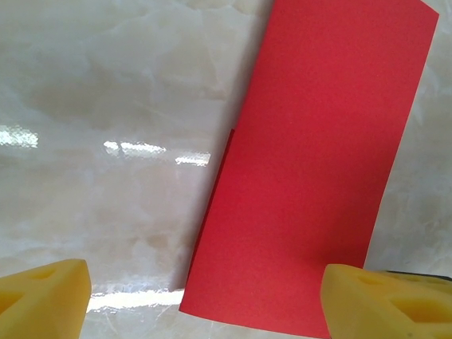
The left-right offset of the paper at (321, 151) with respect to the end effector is 65mm right.
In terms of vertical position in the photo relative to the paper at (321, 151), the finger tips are further down.
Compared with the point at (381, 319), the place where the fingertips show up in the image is higher.
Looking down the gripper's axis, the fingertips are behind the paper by 93mm.
